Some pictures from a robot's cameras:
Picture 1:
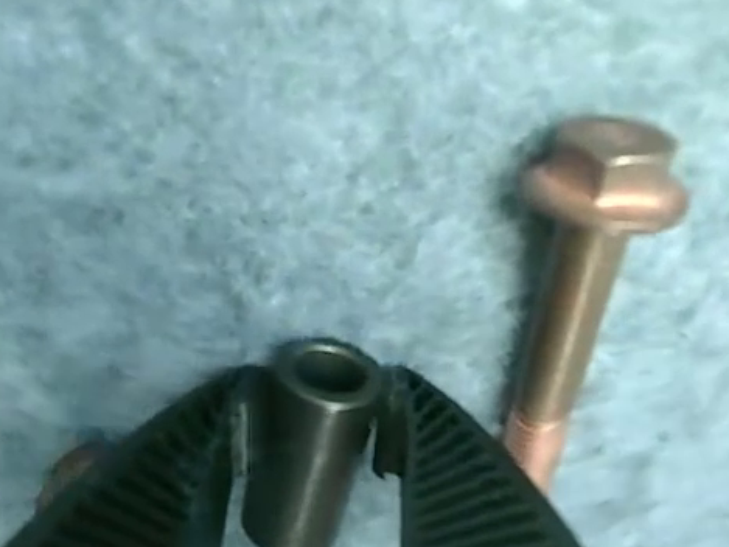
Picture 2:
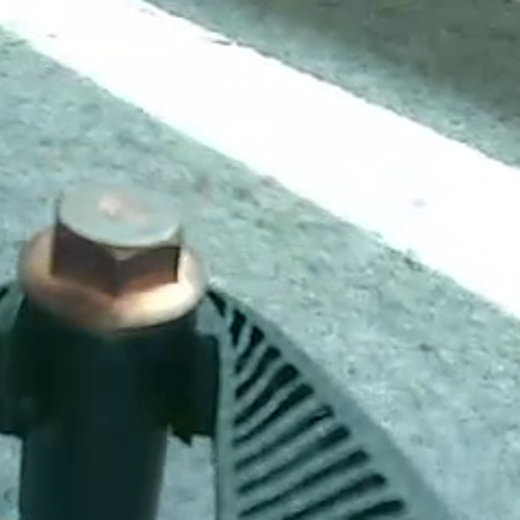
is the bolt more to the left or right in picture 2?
left
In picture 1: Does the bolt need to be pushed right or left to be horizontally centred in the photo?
left
